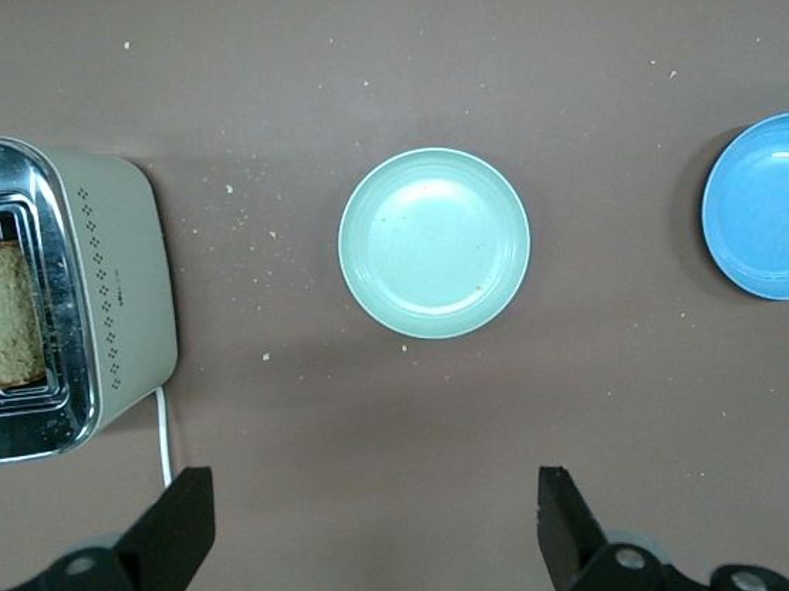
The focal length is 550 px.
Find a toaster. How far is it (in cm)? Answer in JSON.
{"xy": [81, 215], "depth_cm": 42.9}
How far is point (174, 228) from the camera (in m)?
0.584
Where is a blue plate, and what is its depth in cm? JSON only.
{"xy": [782, 208], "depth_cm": 59.0}
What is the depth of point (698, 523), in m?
0.641
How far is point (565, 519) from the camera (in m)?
0.121
